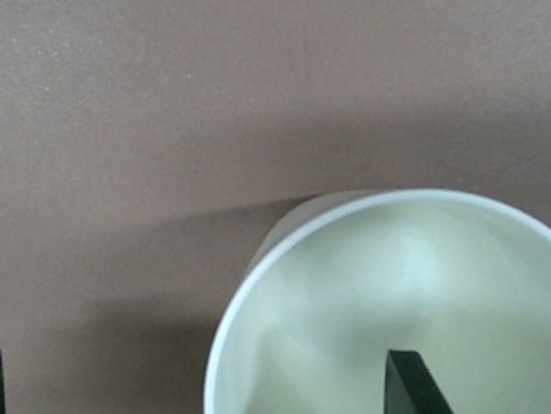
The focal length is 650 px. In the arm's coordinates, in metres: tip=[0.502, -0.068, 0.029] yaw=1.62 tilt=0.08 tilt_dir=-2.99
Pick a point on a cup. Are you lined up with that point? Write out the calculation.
Cup: at (448, 275)
Going straight down, the gripper lands at: (202, 343)
Error right in the picture ≈ 0.073 m
Error up in the picture ≈ 0.021 m
Picture right, in the arm's axes = (cos(yaw), sin(yaw)) = (cos(1.62), sin(1.62)) = (-0.049, 0.999)
Picture up, in the arm's axes = (-sin(yaw), cos(yaw)) = (-0.999, -0.049)
Move = error right × picture right + error up × picture up = 0.073 × (-0.049, 0.999) + 0.021 × (-0.999, -0.049) = (-0.025, 0.072) m
New position = tip + move = (0.502, -0.068) + (-0.025, 0.072) = (0.477, 0.004) m
Length of the move = √((-0.025)² + 0.072²) = 0.076 m
Lined up (within 0.02 m)? 0.076 ≥ 0.02, so no
